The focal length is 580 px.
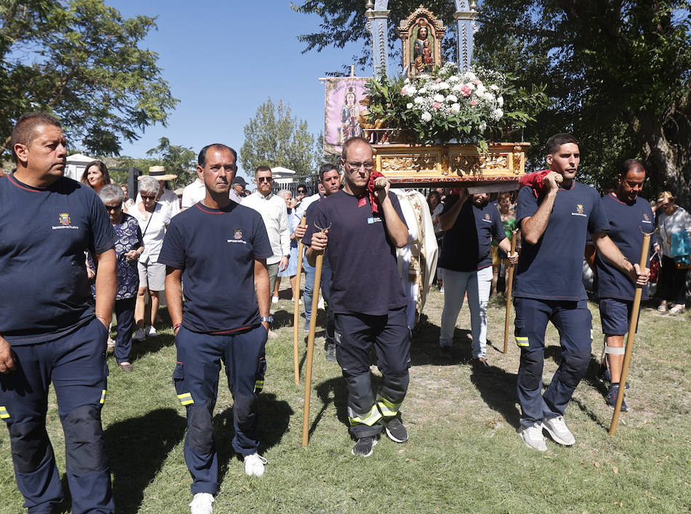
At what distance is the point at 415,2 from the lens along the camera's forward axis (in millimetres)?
14991

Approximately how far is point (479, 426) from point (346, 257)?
205 cm

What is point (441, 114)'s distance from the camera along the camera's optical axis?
5239 millimetres

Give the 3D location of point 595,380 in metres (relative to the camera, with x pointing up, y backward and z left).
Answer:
(-1.36, -6.34, -2.77)

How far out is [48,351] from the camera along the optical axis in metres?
3.29

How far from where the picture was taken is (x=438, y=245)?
285 inches

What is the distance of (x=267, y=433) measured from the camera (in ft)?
16.5

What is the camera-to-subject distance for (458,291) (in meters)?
6.95

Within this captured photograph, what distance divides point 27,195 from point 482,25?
12930 mm

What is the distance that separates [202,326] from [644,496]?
10.6 feet

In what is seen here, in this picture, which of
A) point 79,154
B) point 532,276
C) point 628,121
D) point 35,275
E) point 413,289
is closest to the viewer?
point 35,275

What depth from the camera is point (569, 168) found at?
4368mm

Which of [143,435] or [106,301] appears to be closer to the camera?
[106,301]

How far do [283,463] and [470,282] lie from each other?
3.35 metres

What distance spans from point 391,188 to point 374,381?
7.03 ft

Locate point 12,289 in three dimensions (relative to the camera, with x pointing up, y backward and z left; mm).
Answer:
(-167, -3158, 1734)

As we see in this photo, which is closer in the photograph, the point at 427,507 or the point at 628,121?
the point at 427,507

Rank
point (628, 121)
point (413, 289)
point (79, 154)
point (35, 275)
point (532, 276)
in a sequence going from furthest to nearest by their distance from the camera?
point (79, 154)
point (628, 121)
point (413, 289)
point (532, 276)
point (35, 275)

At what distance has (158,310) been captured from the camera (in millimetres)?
9822

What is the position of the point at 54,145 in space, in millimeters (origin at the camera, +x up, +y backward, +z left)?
(602, -3219, 1556)

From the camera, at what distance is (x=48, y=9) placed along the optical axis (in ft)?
62.3

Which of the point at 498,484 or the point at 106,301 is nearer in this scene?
the point at 106,301

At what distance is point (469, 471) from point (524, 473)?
0.40 meters
